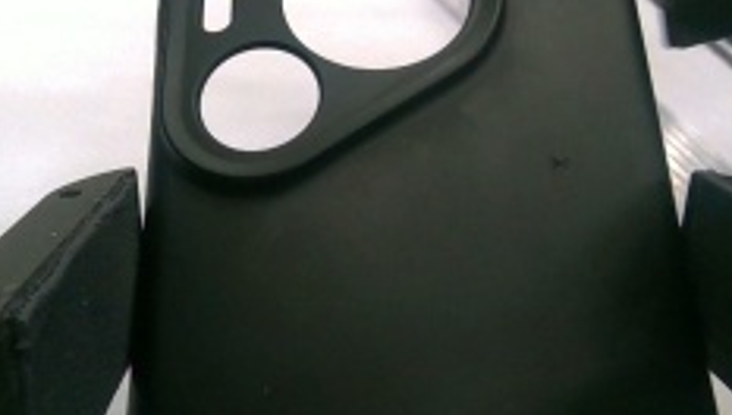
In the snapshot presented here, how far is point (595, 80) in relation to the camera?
3.77 inches

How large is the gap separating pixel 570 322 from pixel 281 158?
0.138ft

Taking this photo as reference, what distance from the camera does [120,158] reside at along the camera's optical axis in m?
0.21

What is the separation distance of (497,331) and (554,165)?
0.02 meters

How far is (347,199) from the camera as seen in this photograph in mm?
89

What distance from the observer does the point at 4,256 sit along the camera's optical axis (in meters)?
0.07

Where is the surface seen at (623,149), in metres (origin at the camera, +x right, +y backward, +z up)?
(0.034, -0.092, 0.008)

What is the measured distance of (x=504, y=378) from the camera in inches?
3.33

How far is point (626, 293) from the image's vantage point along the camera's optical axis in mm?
87

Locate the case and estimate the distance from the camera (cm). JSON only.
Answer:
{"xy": [413, 297], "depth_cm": 8.7}

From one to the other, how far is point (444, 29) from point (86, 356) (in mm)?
303

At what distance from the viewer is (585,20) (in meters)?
0.10

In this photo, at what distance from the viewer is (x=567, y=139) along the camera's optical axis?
0.09 metres

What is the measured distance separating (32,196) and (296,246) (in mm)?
130

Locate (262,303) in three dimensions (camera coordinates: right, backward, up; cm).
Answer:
(-1.3, -8.6, -1.2)
